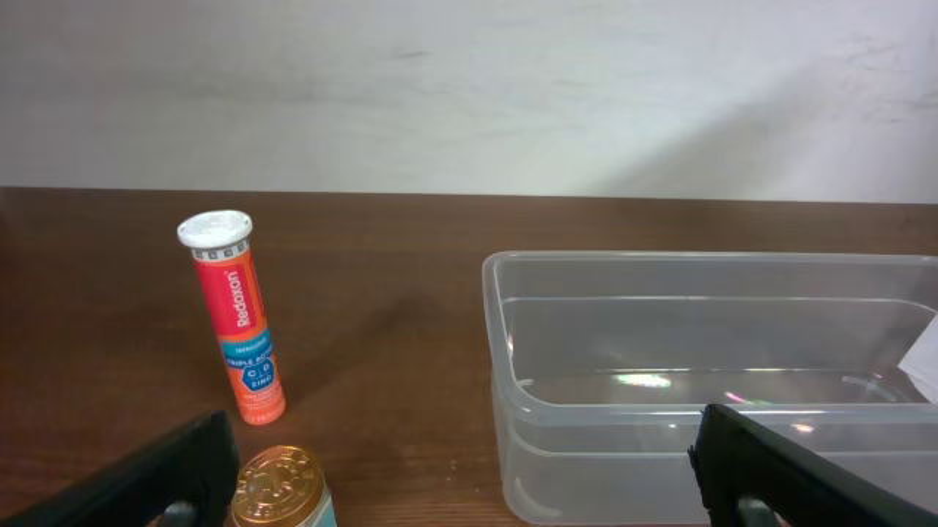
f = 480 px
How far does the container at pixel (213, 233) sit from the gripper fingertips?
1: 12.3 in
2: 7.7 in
2
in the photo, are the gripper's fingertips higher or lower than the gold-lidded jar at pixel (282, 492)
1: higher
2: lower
1
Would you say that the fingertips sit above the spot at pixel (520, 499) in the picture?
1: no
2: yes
2
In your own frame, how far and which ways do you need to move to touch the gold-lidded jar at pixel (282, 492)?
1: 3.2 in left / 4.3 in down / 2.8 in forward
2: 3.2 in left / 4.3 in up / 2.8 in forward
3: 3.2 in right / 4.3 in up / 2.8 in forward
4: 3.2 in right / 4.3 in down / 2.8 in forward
1
